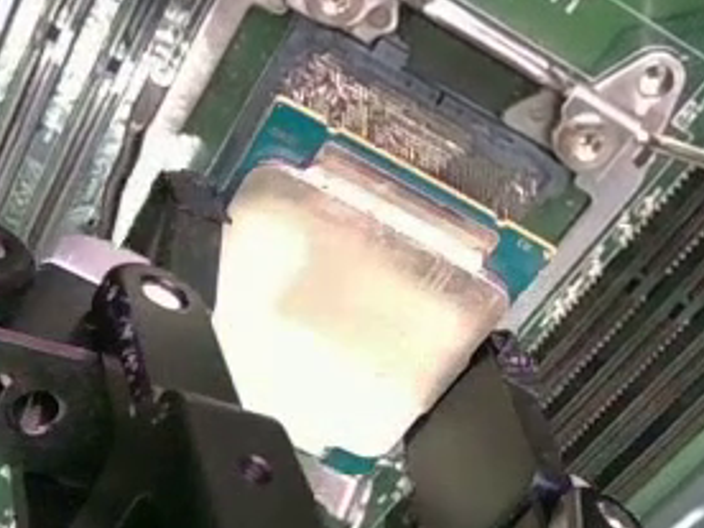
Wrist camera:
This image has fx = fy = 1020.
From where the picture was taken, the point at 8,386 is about 9.7 cm away.
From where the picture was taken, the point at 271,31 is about 15.9 cm away.
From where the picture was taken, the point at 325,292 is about 14.3 cm away.
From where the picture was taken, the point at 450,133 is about 16.6 cm away.
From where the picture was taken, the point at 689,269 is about 18.3 cm away.
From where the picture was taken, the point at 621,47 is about 16.4 cm away.
